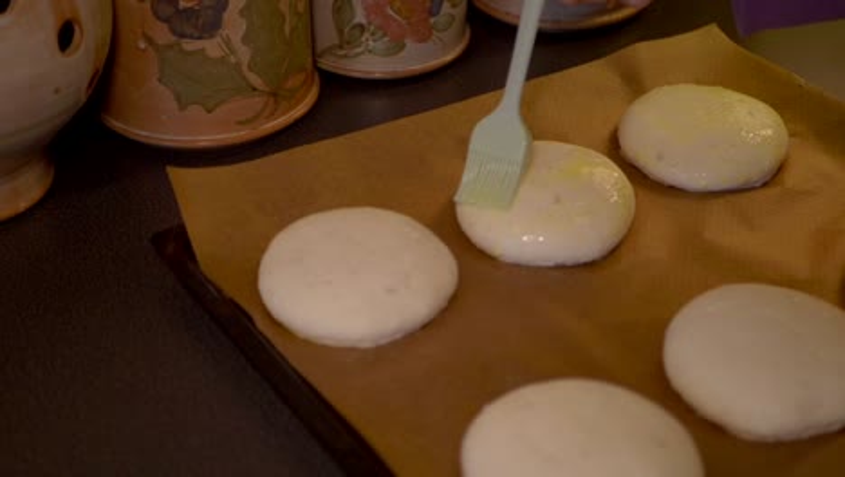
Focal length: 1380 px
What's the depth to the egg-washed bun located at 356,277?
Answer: 713 mm
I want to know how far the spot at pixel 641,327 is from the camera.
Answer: 719 mm
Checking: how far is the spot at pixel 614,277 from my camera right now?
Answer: 751 mm
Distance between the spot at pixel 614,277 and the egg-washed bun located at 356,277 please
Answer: 144 mm
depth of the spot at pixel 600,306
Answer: 731 mm
